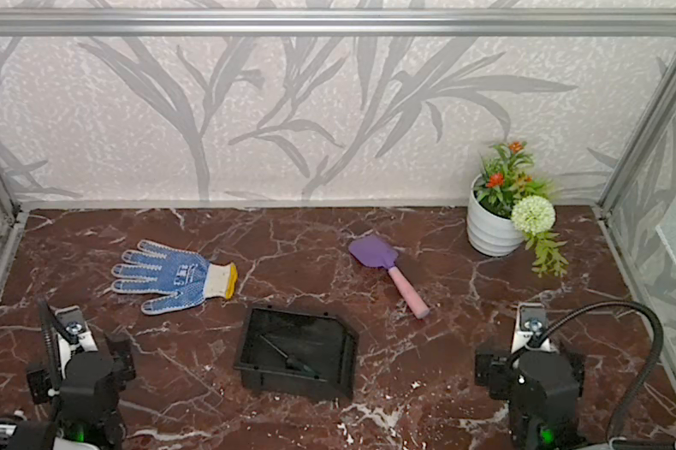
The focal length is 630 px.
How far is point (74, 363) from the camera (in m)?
0.748
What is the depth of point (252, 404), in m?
0.969
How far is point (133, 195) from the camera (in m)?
1.261
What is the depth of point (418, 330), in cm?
105.8
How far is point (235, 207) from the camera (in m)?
1.238
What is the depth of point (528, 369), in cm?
72.5
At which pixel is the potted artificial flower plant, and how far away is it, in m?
(513, 208), 1.037 m
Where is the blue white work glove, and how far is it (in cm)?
(178, 280), 111.7 cm
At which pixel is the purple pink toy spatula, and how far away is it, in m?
(369, 248), 1.169 m
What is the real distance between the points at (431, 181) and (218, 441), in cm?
65.5
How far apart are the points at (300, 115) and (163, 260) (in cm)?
36.0
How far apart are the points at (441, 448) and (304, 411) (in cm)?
21.0
